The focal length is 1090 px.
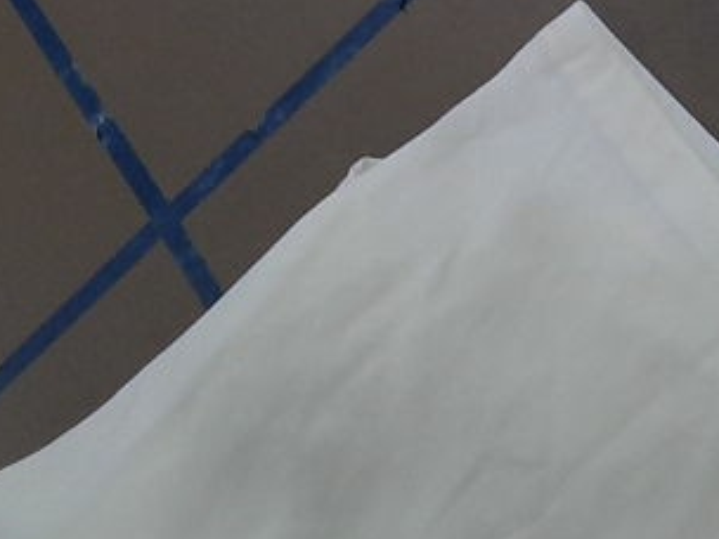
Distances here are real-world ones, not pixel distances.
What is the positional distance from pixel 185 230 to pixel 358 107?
8.4cm

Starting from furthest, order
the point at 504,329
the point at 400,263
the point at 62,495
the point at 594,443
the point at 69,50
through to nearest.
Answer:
the point at 69,50 → the point at 62,495 → the point at 400,263 → the point at 504,329 → the point at 594,443

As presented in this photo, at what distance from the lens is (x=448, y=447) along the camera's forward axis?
359 millimetres

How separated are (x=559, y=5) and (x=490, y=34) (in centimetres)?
2.7

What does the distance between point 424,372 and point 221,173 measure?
0.12 m

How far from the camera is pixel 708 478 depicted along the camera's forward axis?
318mm

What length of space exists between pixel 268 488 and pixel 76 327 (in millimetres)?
113

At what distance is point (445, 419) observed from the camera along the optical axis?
36.1 centimetres

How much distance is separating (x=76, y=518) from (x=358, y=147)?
6.64 inches

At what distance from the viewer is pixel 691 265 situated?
333mm

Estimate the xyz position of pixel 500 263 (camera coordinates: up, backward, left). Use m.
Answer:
(0.002, -0.365, -0.047)

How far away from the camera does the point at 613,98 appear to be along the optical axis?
35.9cm

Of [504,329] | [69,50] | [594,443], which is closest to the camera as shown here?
[594,443]

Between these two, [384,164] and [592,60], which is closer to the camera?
[592,60]

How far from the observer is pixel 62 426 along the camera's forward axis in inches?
17.24

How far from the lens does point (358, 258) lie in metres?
0.39

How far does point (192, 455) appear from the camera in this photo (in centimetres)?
40.0

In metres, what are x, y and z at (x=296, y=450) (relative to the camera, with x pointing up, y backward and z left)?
(-0.062, -0.384, 0.021)

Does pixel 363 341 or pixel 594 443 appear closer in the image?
pixel 594 443

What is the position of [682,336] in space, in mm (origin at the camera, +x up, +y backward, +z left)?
(-21, -330, -99)

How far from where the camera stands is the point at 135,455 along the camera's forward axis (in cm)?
40.9

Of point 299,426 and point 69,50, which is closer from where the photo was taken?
point 299,426

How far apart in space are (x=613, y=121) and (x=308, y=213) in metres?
0.12
